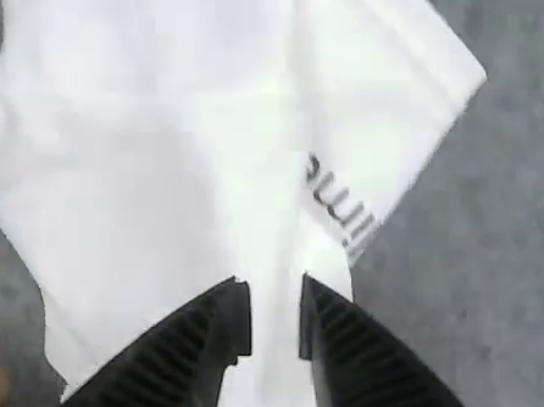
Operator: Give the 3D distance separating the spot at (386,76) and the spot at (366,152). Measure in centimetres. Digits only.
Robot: 3.1
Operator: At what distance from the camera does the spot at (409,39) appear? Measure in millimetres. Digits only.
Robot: 220
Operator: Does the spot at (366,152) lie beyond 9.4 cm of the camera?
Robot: yes
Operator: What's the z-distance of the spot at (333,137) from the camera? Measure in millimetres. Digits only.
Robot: 218
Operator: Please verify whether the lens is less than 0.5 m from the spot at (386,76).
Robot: yes
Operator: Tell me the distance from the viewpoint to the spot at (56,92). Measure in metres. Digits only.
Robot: 0.196
